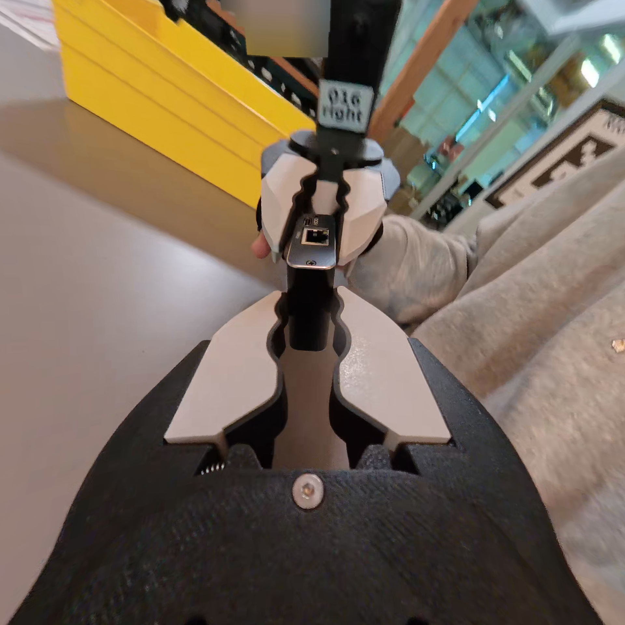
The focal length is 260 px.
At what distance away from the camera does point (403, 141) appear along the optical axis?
373.3 cm

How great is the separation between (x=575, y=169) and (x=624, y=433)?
77.6cm

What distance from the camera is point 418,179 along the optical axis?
15.271 ft

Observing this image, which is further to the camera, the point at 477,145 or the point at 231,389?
the point at 477,145

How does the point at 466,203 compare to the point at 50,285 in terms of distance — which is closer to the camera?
the point at 50,285

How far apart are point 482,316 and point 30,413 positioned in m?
0.343

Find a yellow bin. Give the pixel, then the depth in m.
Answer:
[162,84], 0.270 m

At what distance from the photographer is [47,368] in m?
0.136

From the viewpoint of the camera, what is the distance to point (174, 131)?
0.302m

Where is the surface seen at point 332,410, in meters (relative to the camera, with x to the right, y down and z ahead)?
(0.006, 0.030, 0.081)

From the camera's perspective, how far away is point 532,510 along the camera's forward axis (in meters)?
0.051

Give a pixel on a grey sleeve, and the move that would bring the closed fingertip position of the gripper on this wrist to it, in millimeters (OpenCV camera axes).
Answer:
(507, 304), offset (192, 2, 113)

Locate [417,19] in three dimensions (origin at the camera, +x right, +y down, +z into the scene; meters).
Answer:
(1.699, -4.724, 4.231)

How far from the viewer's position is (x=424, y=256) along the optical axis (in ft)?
1.087

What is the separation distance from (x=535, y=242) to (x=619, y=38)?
14.195 ft

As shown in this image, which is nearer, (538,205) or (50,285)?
(50,285)

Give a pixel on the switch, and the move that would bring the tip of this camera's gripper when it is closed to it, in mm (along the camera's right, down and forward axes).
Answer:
[309,274], offset (0, -7, -32)

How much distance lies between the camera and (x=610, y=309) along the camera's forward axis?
192 millimetres

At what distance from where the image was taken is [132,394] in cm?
14.9

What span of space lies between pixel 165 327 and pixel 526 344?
302 millimetres
